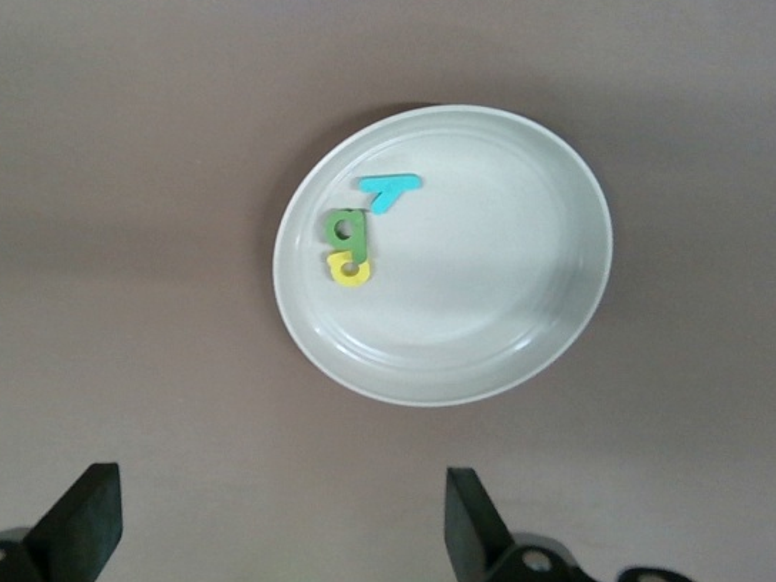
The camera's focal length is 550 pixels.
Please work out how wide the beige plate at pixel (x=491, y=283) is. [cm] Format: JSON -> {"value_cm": 19.6}
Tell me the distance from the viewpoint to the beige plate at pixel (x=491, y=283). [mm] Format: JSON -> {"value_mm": 350}
